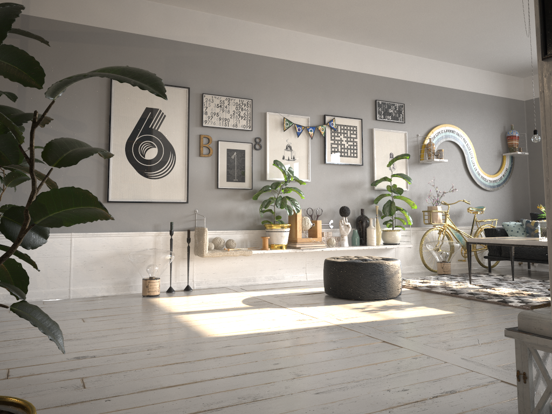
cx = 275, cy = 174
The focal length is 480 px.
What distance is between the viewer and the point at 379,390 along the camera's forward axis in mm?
2012

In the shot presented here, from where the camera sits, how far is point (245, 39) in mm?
5489

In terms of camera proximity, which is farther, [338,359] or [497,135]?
[497,135]

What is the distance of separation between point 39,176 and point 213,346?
185 cm

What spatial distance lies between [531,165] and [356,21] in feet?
13.5

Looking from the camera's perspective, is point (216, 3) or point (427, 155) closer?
point (216, 3)

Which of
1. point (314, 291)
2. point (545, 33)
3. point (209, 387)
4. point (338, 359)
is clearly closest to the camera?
point (545, 33)

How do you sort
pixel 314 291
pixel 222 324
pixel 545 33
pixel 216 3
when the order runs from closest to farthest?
1. pixel 545 33
2. pixel 222 324
3. pixel 314 291
4. pixel 216 3

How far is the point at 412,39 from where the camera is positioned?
6088 mm

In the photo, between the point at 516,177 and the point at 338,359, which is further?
the point at 516,177

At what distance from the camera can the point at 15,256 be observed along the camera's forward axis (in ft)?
13.9

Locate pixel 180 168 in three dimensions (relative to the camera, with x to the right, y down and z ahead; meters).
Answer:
(-1.00, -0.06, 4.98)

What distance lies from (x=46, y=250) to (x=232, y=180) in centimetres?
195

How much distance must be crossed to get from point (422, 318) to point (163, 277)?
2.60m

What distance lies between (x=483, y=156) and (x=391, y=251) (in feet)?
7.52

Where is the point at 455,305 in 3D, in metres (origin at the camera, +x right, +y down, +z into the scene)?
(1.48, 1.09, 3.94)

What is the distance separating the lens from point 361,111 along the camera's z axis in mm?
6193

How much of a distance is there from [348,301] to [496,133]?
4.59m

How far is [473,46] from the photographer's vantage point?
634 centimetres

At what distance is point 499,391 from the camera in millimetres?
2002

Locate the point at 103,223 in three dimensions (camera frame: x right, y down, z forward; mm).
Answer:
(-1667, 478, 4602)

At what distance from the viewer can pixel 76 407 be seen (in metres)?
1.85

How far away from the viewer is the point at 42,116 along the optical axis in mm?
1002
